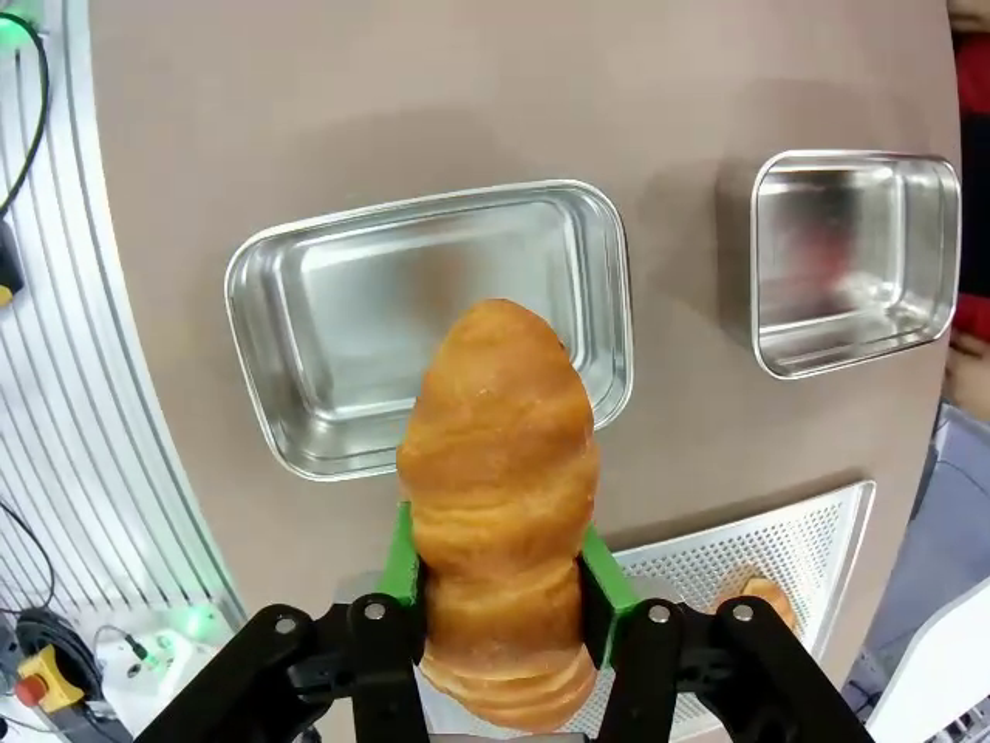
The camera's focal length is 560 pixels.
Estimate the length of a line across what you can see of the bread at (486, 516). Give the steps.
True span: about 3.9 cm
Edge pixels: (412, 516), (590, 516)
Apparent span = 590 - 412 = 178 px
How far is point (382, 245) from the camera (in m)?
0.279
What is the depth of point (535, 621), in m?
0.113
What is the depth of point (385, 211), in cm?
22.9
